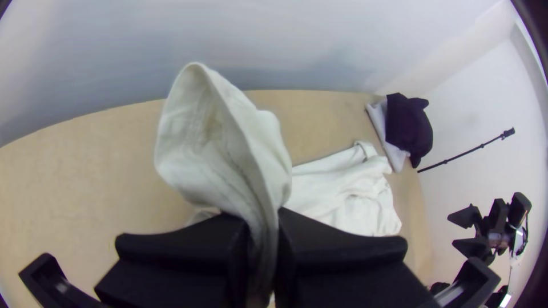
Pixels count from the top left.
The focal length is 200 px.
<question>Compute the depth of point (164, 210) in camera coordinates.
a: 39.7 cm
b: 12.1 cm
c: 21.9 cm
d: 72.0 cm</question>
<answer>c: 21.9 cm</answer>
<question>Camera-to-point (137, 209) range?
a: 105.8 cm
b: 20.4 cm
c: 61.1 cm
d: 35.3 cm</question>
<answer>b: 20.4 cm</answer>
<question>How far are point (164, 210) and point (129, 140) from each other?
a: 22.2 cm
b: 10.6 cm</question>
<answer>b: 10.6 cm</answer>
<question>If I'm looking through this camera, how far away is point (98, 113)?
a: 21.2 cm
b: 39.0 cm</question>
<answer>a: 21.2 cm</answer>
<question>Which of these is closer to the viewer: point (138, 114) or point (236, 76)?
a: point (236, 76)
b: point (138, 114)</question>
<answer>b: point (138, 114)</answer>
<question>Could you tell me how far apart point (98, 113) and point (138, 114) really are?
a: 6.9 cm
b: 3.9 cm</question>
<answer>a: 6.9 cm</answer>
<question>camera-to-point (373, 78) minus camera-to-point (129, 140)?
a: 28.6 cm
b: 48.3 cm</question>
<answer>b: 48.3 cm</answer>
